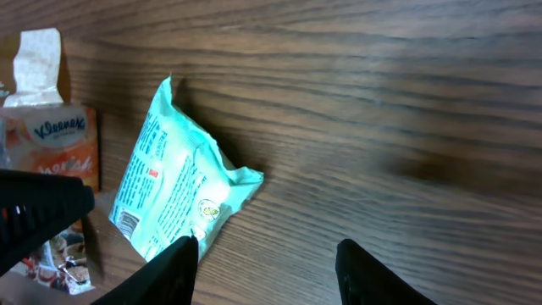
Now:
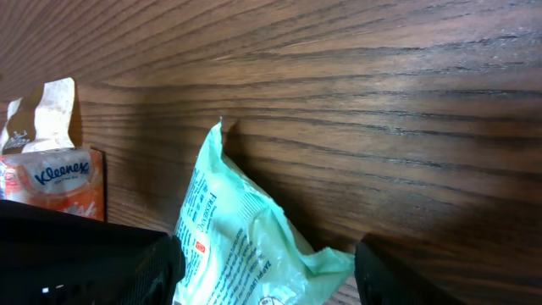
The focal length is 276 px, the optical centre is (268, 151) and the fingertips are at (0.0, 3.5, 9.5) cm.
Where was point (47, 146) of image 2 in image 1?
[32, 100]
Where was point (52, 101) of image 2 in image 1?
[33, 52]
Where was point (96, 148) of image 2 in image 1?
[89, 105]
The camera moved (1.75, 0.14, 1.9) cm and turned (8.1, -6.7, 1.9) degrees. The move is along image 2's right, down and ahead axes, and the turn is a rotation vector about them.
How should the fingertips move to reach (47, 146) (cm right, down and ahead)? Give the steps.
In image 1: (32, 100)
Lens distortion: small
Without the rotation = (32, 100) rotated by (-8.1, 6.7, -1.9) degrees = (85, 149)
Disparity in x = 85 - 47 = 38 px
Pixels from centre = 85 - 268 = -183 px
Depth = (focal length × move right - pixels from centre × move ahead) / disparity = (276 × 1.75 - (-183) × 1.9) / 38 = (483 - (-347.7)) / 38 = 830.7 / 38 = 21.9 cm
Right of the camera ≈ -17.8 cm
Down from the camera ≈ -0.4 cm
From the fingertips = (right, down, depth) - fingertips = (-17.8, -0.4, 21.9) - (0.0, 3.5, 9.5) = (-17.8, -3.9, 12.4) cm
Would the fingertips close on that exact spot? no
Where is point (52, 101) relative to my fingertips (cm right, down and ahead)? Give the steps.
In image 1: (33, 52)
Lens distortion: small
Without the rotation = (33, 52) rotated by (-8.1, 6.7, -1.9) degrees = (89, 107)
Disparity in x = 89 - 52 = 37 px
Pixels from centre = 89 - 268 = -179 px
Depth = (focal length × move right - pixels from centre × move ahead) / disparity = (276 × 1.75 - (-179) × 1.9) / 37 = (483 - (-340.1)) / 37 = 823.1 / 37 = 22.2 cm
Right of the camera ≈ -17.7 cm
Down from the camera ≈ -4.1 cm
From the fingertips = (right, down, depth) - fingertips = (-17.7, -4.1, 22.2) - (0.0, 3.5, 9.5) = (-17.7, -7.6, 12.7) cm
Would the fingertips close on that exact spot? no
